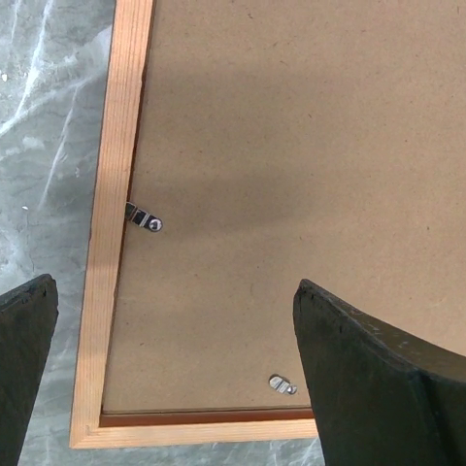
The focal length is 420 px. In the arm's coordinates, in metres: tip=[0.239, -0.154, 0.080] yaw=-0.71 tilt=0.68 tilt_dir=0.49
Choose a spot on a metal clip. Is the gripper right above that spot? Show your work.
Metal clip: at (137, 216)
Where the gripper would land: (141, 235)
Error right in the image ≈ -0.002 m
Error up in the image ≈ 0.011 m
Image right, in the arm's axes = (cos(yaw), sin(yaw)) = (cos(-0.71), sin(-0.71)) = (0.758, -0.652)
Image up, in the arm's axes = (-sin(yaw), cos(yaw)) = (0.652, 0.758)
Move = error right · image right + error up · image up = -0.002 · (0.758, -0.652) + 0.011 · (0.652, 0.758) = (0.006, 0.010) m
Target = tip + move = (0.239, -0.154) + (0.006, 0.010) = (0.245, -0.144) m
Distance to move = √(0.006² + 0.010²) = 0.012 m
Lined up (within 0.02 m)? 0.012 < 0.02, so yes
